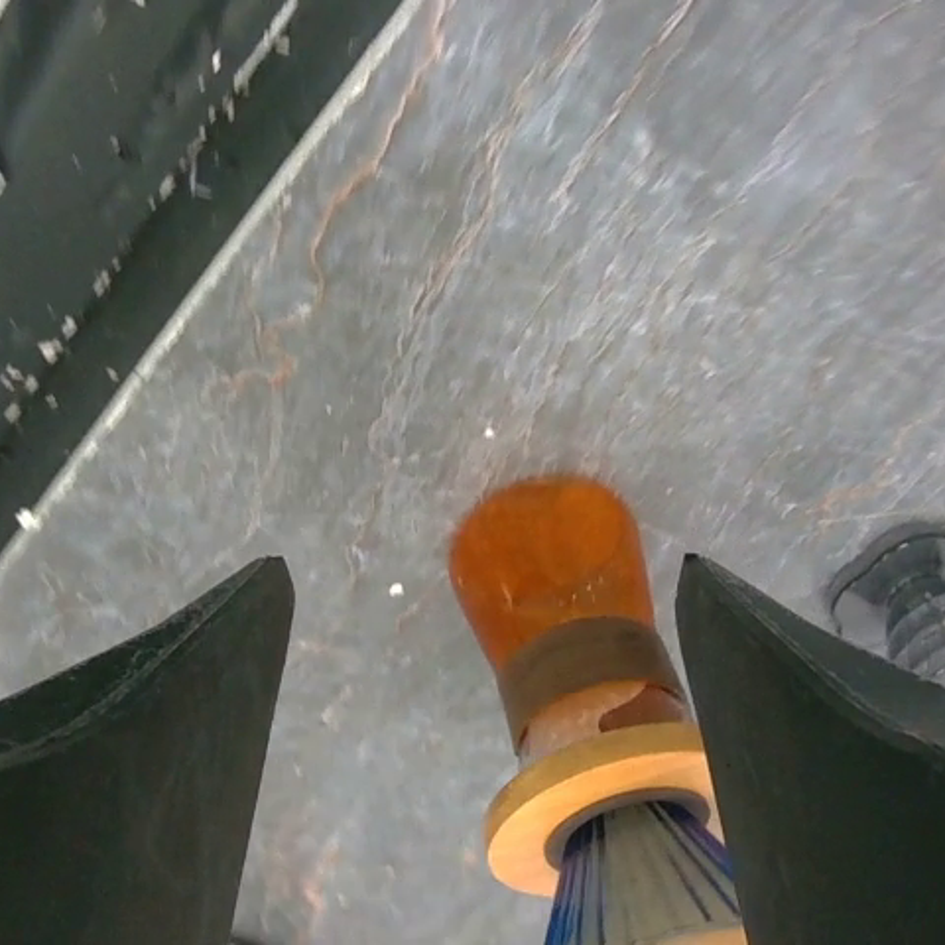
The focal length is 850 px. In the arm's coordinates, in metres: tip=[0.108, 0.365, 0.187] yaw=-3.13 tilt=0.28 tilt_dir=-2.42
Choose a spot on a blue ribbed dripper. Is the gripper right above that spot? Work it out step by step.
Blue ribbed dripper: at (634, 888)
Spot straight below the gripper: (370, 192)
Offset right in the image ≈ 0.043 m
Offset up in the image ≈ -0.145 m
Image right, in the arm's axes = (cos(yaw), sin(yaw)) = (cos(-3.13), sin(-3.13)) = (-1.000, -0.012)
Image up, in the arm's axes = (-sin(yaw), cos(yaw)) = (0.012, -1.000)
Move = offset right · image right + offset up · image up = 0.043 · (-1.000, -0.012) + (-0.145) · (0.012, -1.000) = (-0.045, 0.144) m
Target = tip + move = (0.108, 0.365) + (-0.045, 0.144) = (0.063, 0.509) m
Length of the move = √((-0.045)² + 0.144²) = 0.151 m
Lined up (within 0.02 m)? 0.151 ≥ 0.02, so no
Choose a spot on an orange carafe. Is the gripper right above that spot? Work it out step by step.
Orange carafe: at (548, 571)
Spot straight below the gripper: (370, 192)
Offset right in the image ≈ 0.053 m
Offset up in the image ≈ -0.146 m
Image right, in the arm's axes = (cos(yaw), sin(yaw)) = (cos(-3.13), sin(-3.13)) = (-1.000, -0.012)
Image up, in the arm's axes = (-sin(yaw), cos(yaw)) = (0.012, -1.000)
Move = offset right · image right + offset up · image up = 0.053 · (-1.000, -0.012) + (-0.146) · (0.012, -1.000) = (-0.055, 0.145) m
Target = tip + move = (0.108, 0.365) + (-0.055, 0.145) = (0.053, 0.510) m
Length of the move = √((-0.055)² + 0.145²) = 0.155 m
Lined up (within 0.02 m)? 0.155 ≥ 0.02, so no
